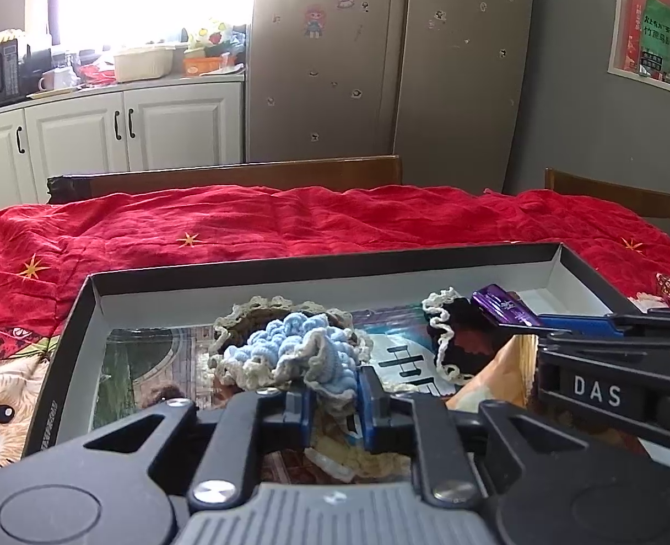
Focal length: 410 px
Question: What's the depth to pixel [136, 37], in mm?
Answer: 1475 millimeters

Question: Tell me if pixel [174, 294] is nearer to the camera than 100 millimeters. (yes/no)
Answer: No

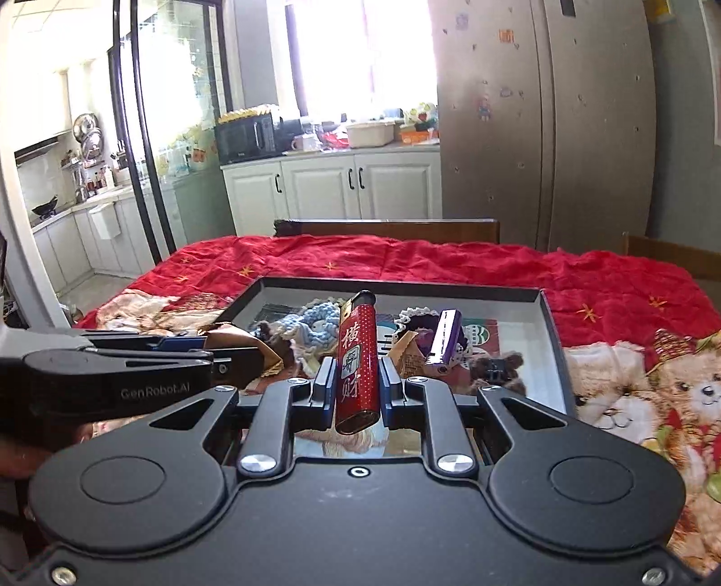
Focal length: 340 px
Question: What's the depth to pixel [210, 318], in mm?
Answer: 396 millimeters

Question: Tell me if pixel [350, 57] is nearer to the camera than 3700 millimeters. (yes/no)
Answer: Yes

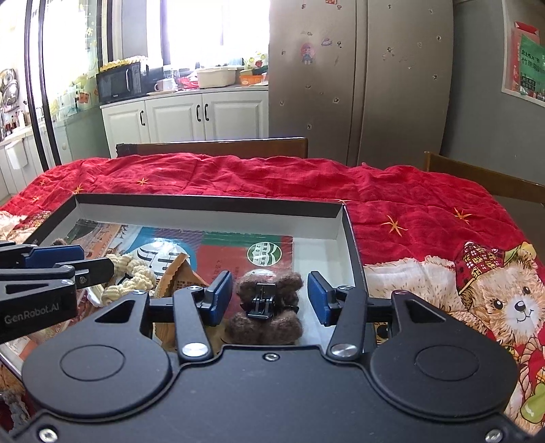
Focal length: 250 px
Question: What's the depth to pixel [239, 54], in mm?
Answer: 1647 millimeters

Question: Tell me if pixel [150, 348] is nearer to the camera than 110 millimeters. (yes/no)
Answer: Yes

